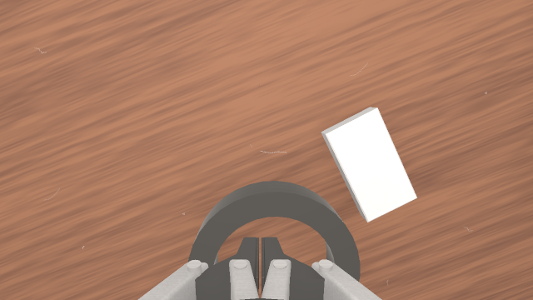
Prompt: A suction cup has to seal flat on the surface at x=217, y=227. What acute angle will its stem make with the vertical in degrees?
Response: 0

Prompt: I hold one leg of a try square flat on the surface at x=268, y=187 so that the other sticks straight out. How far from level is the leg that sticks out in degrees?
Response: 0

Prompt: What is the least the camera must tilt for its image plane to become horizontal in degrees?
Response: 10

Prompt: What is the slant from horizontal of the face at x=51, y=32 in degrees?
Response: 0

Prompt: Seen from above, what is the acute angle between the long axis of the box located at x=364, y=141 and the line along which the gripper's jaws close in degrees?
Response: 62

